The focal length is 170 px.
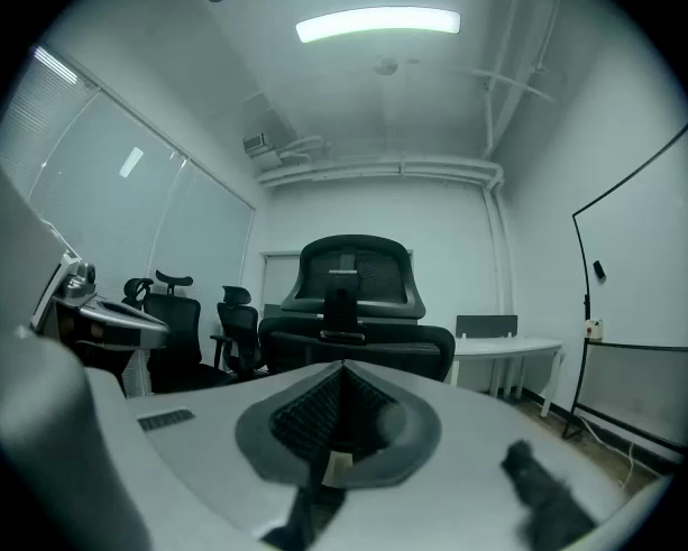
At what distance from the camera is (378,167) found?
2.065 meters

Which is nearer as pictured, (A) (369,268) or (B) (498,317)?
(A) (369,268)

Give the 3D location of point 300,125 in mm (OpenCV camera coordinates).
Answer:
(-697, -2428, 2175)

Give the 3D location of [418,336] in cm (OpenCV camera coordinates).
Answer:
(16.0, 13.0, 33.7)

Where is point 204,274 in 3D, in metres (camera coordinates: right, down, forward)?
(-1.662, -0.020, 1.694)

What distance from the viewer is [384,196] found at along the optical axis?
2.286m

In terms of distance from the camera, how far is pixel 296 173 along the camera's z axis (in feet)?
7.548

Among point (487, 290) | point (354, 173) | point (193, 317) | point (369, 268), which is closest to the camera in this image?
point (369, 268)

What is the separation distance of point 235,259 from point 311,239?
1.122 m

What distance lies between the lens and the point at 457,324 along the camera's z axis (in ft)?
5.500

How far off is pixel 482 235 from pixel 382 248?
93.68 inches

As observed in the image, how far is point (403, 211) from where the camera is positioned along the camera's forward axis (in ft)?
7.167

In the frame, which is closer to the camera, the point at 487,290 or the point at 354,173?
the point at 487,290

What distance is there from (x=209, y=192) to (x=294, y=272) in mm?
1587

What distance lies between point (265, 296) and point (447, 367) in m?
2.646

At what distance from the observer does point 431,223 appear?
2069 mm

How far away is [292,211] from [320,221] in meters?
0.562

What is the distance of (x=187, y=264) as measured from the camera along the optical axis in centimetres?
149.1

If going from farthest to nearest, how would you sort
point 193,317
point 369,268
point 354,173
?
point 354,173, point 193,317, point 369,268

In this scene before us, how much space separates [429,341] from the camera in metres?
0.338

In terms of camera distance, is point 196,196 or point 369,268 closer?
point 369,268

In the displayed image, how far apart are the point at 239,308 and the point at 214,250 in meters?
0.936

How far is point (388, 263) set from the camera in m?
0.383
